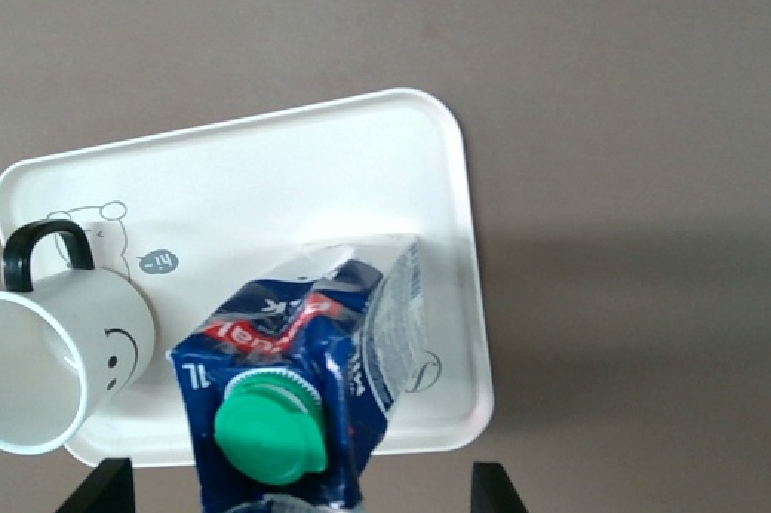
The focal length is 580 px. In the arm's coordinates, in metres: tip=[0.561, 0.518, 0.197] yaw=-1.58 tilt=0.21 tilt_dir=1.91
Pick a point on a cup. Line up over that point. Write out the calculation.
Cup: at (31, 355)
Going straight down, the gripper lands at: (308, 475)
Gap right in the image ≈ -0.230 m
Gap up in the image ≈ -0.034 m, after correcting for the viewing angle (in raw pixels, the point is above the landing spot)
Image right, in the arm's axes = (cos(yaw), sin(yaw)) = (cos(-1.58), sin(-1.58)) = (-0.009, -1.000)
Image up, in the arm's axes = (-sin(yaw), cos(yaw)) = (1.000, -0.009)
Move = gap right × image right + gap up × image up = -0.230 × (-0.009, -1.000) + (-0.034) × (1.000, -0.009) = (-0.032, 0.230) m
New position = tip + move = (0.561, 0.518) + (-0.032, 0.230) = (0.529, 0.748) m
Distance to move = √((-0.032)² + 0.230²) = 0.232 m
Lined up before moving (within 0.02 m)? 0.232 ≥ 0.02, so no
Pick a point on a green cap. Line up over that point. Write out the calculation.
Green cap: at (269, 421)
Going straight down, the gripper lands at: (308, 475)
Gap right in the image ≈ -0.010 m
Gap up in the image ≈ 0.016 m
Image right, in the arm's axes = (cos(yaw), sin(yaw)) = (cos(-1.58), sin(-1.58)) = (-0.009, -1.000)
Image up, in the arm's axes = (-sin(yaw), cos(yaw)) = (1.000, -0.009)
Move = gap right × image right + gap up × image up = -0.010 × (-0.009, -1.000) + 0.016 × (1.000, -0.009) = (0.016, 0.010) m
New position = tip + move = (0.561, 0.518) + (0.016, 0.010) = (0.577, 0.528) m
Distance to move = √(0.016² + 0.010²) = 0.019 m
Lined up before moving (within 0.02 m)? 0.019 < 0.02, so yes
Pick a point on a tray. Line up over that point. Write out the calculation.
Tray: at (189, 212)
Going straight down, the gripper lands at: (308, 475)
Gap right in the image ≈ -0.126 m
Gap up in the image ≈ 0.057 m
Image right, in the arm's axes = (cos(yaw), sin(yaw)) = (cos(-1.58), sin(-1.58)) = (-0.009, -1.000)
Image up, in the arm's axes = (-sin(yaw), cos(yaw)) = (1.000, -0.009)
Move = gap right × image right + gap up × image up = -0.126 × (-0.009, -1.000) + 0.057 × (1.000, -0.009) = (0.058, 0.125) m
New position = tip + move = (0.561, 0.518) + (0.058, 0.125) = (0.619, 0.643) m
Distance to move = √(0.058² + 0.125²) = 0.138 m
Lined up before moving (within 0.02 m)? 0.138 ≥ 0.02, so no
